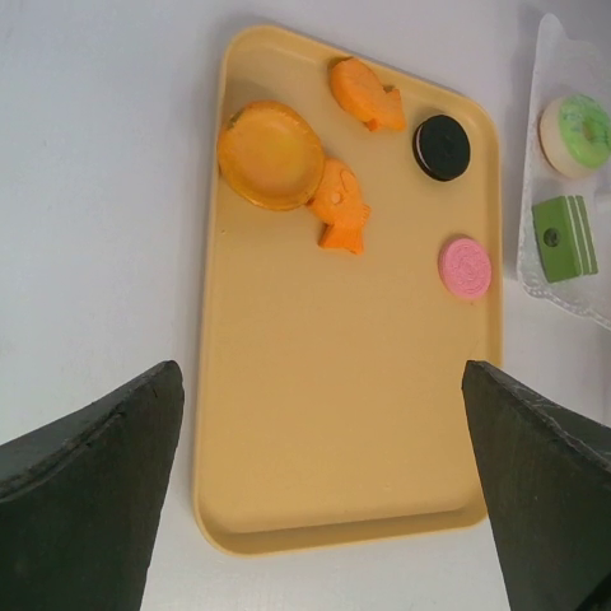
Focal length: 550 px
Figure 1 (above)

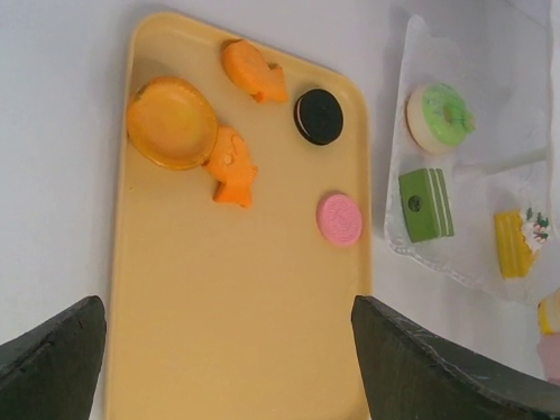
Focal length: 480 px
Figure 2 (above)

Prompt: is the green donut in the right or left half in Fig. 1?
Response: right

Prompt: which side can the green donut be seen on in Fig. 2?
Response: right

